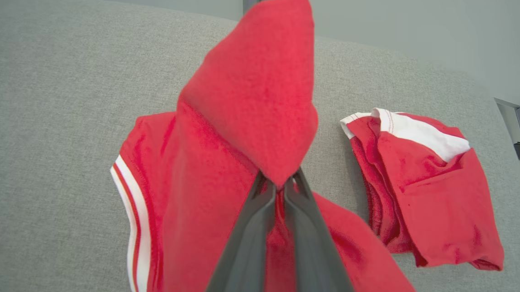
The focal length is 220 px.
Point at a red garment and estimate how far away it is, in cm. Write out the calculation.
Pixel: (430, 203)
Edge pixels: (403, 113), (445, 263)
Size in pixels = sqrt((445 - 403)**2 + (263 - 113)**2) = 156 px
True size ~ 14.7 cm
Depth = focal length * true size / size in pixels = 220 * 14.7 / 156 = 20.7 cm
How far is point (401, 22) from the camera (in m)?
0.618
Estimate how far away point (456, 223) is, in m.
0.196
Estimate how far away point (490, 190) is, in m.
0.275
